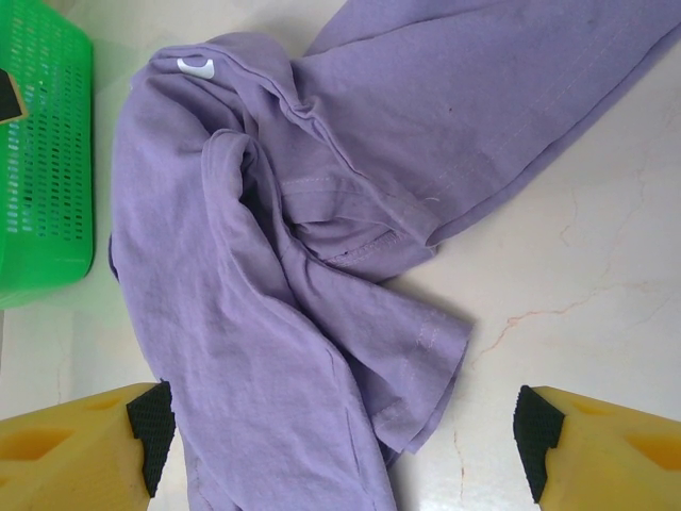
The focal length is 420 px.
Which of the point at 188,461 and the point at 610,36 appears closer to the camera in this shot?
the point at 610,36

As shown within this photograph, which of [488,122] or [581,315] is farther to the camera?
[488,122]

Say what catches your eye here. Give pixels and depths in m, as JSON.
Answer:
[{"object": "small white label", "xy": [202, 71], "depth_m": 0.256}]

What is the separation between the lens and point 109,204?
0.43m

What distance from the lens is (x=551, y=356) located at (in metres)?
0.18

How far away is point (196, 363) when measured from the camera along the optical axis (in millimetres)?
267

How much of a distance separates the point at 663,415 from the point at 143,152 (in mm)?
272

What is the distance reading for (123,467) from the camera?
0.248ft

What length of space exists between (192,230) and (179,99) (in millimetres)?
81

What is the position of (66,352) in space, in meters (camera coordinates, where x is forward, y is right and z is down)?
(0.461, -0.303, 0.108)

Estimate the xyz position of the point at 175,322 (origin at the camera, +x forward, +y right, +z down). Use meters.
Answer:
(0.268, -0.105, 0.043)

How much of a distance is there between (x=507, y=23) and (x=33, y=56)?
43.5 centimetres

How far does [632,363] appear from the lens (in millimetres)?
163

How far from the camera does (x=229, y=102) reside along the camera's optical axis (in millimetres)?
258

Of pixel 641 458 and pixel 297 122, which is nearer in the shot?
pixel 641 458

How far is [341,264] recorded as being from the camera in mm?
229

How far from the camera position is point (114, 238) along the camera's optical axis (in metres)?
0.26

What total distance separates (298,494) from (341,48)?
0.861 ft
